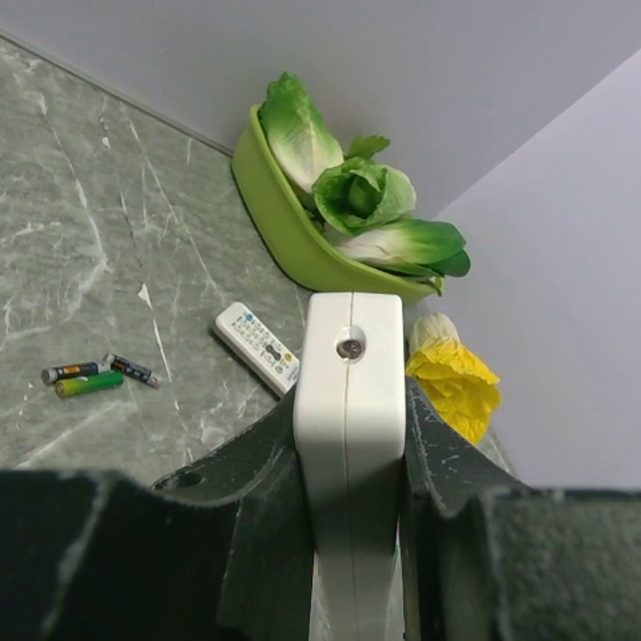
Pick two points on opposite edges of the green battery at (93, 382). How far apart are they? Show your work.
True size ≈ 4.3 cm
Edges: (55, 390), (123, 377)
Size in pixels = √((123 - 55)² + (390 - 377)²) = 69 px
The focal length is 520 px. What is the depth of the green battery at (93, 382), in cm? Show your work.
Distance from the camera = focal length × true size / size in pixels = 520 × 4.3 / 69 = 32.4 cm
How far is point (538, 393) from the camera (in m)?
0.88
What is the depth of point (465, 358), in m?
0.68
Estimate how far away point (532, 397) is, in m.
0.89
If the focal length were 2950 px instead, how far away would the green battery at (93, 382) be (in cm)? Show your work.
Distance from the camera = focal length × true size / size in pixels = 2950 × 4.3 / 69 = 183.8 cm
